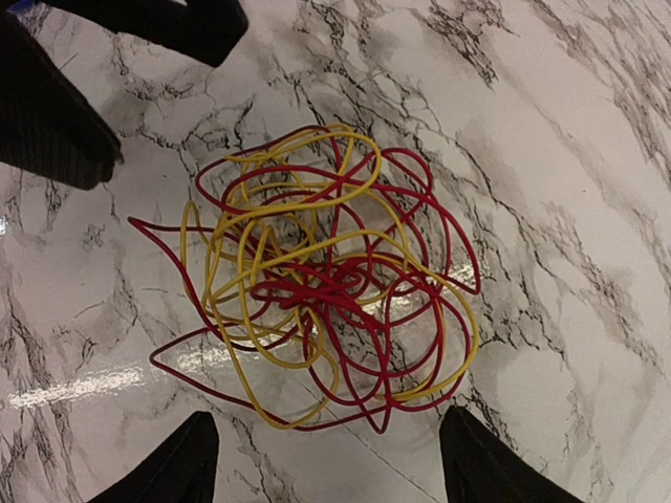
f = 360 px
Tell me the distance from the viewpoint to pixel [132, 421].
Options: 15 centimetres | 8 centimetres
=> 15 centimetres
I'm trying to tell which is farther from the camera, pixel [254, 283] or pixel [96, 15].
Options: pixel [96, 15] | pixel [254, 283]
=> pixel [254, 283]
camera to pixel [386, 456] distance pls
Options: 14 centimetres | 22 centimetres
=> 14 centimetres
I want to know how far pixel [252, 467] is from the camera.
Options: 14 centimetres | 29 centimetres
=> 14 centimetres
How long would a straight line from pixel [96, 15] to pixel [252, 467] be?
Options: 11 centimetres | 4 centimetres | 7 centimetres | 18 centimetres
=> 18 centimetres
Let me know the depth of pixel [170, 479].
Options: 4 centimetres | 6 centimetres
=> 6 centimetres
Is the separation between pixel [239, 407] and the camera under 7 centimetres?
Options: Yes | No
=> No
